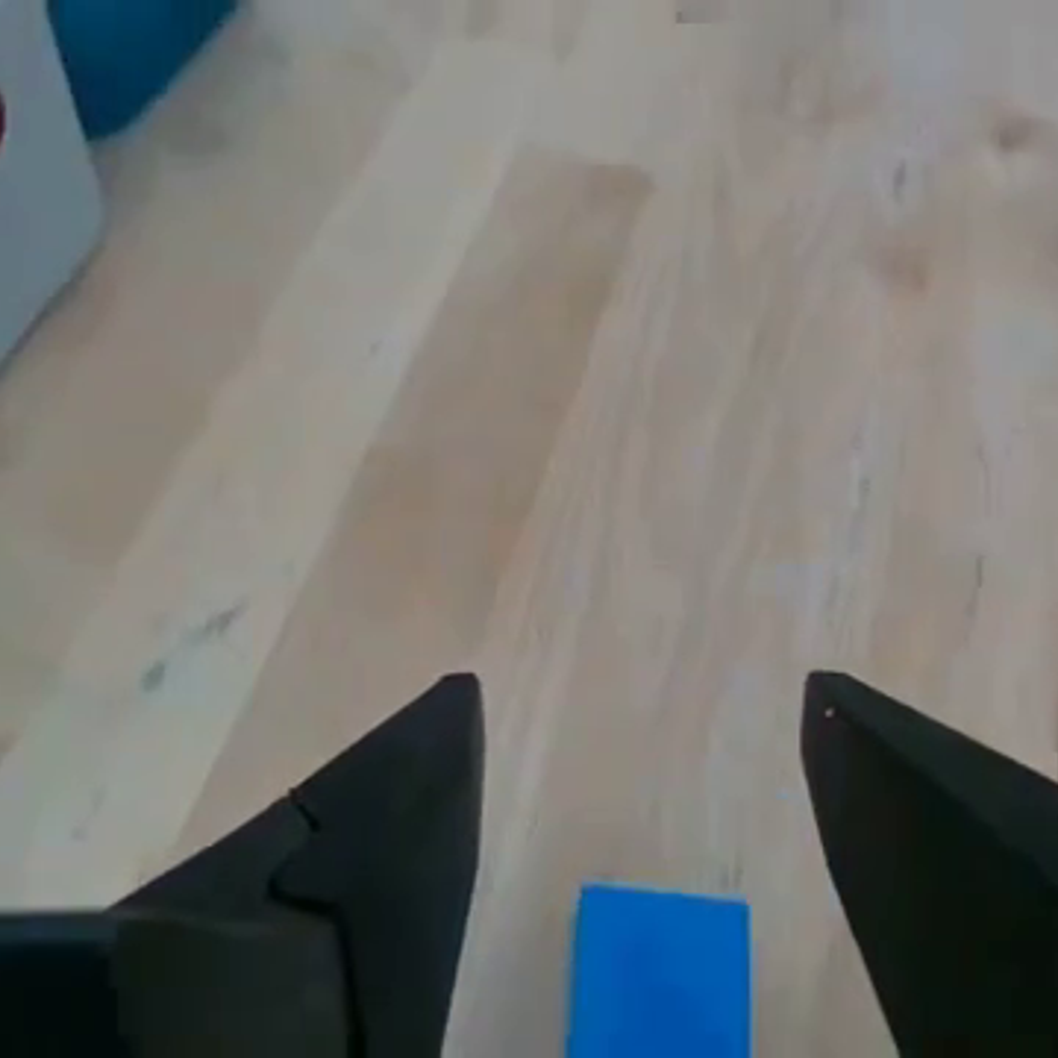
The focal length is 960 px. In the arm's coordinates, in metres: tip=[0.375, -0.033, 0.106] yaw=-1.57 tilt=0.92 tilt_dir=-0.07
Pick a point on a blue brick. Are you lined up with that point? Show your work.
Blue brick: at (659, 962)
Spot straight below the gripper: (554, 905)
Offset right in the image ≈ 0.016 m
Offset up in the image ≈ -0.016 m
Image right, in the arm's axes = (cos(yaw), sin(yaw)) = (cos(-1.57), sin(-1.57)) = (0.001, -1.000)
Image up, in the arm's axes = (-sin(yaw), cos(yaw)) = (1.000, 0.001)
Move = offset right · image right + offset up · image up = 0.016 · (0.001, -1.000) + (-0.016) · (1.000, 0.001) = (-0.016, -0.016) m
New position = tip + move = (0.375, -0.033) + (-0.016, -0.016) = (0.359, -0.049) m
Distance to move = √((-0.016)² + (-0.016)²) = 0.023 m
Lined up (within 0.02 m)? 0.023 ≥ 0.02, so no
